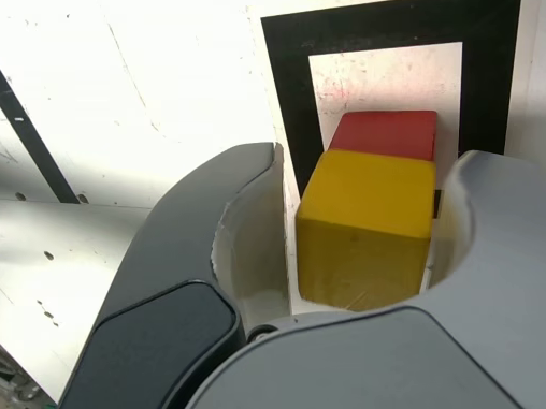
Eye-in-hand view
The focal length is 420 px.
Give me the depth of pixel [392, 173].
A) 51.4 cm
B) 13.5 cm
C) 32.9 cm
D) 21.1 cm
B

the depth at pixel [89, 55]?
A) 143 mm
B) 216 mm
B

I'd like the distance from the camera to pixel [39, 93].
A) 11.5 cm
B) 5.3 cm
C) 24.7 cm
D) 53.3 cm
C

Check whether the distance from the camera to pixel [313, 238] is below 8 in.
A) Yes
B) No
A

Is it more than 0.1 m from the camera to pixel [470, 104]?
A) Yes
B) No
A

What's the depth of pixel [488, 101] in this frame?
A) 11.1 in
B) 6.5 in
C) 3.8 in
B

